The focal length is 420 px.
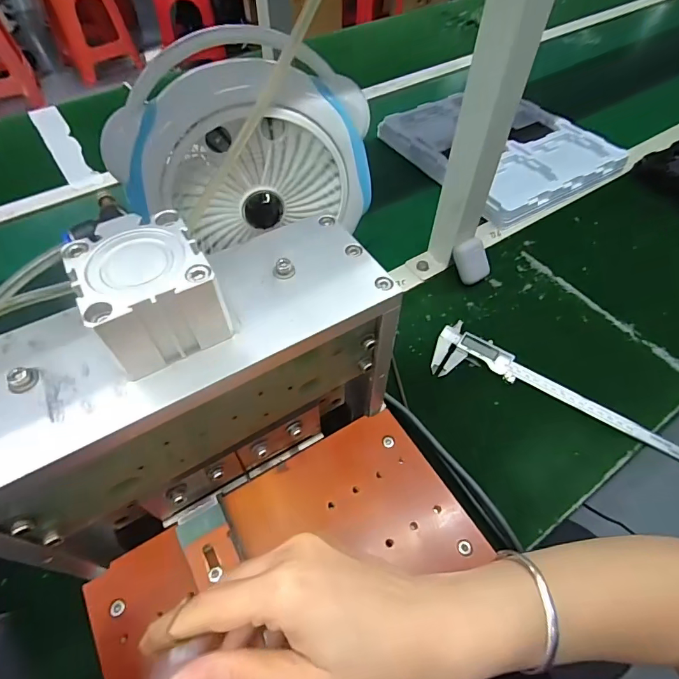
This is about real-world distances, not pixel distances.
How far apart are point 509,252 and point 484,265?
7.0 cm

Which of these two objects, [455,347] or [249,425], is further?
[455,347]

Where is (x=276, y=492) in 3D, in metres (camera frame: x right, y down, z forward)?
(-0.044, 0.106, 0.293)

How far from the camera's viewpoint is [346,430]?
319 mm

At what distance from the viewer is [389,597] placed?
19.3 cm

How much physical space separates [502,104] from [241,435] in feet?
1.26

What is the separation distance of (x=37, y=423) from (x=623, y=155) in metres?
0.82

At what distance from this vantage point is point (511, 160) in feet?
2.20

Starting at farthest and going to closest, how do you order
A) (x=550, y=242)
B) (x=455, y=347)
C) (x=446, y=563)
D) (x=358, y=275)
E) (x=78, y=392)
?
(x=550, y=242)
(x=455, y=347)
(x=446, y=563)
(x=358, y=275)
(x=78, y=392)

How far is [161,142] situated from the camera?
37.4 cm

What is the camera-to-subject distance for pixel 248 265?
232 millimetres

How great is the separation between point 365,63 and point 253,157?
78.2cm

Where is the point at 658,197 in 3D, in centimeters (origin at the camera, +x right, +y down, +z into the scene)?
(48.9, -21.8, 64.7)

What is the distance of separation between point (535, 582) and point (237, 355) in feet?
0.62

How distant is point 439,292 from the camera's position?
0.55 m

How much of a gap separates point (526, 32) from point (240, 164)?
0.883 feet

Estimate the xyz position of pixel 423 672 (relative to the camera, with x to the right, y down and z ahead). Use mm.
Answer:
(36, 143, 182)

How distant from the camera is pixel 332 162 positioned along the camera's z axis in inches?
16.60

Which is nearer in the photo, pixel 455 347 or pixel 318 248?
pixel 318 248

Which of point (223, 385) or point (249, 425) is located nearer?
point (223, 385)

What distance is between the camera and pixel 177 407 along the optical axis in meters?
0.19

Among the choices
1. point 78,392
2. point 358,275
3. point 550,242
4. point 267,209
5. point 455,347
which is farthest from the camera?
point 550,242

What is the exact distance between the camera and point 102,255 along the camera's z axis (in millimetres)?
179
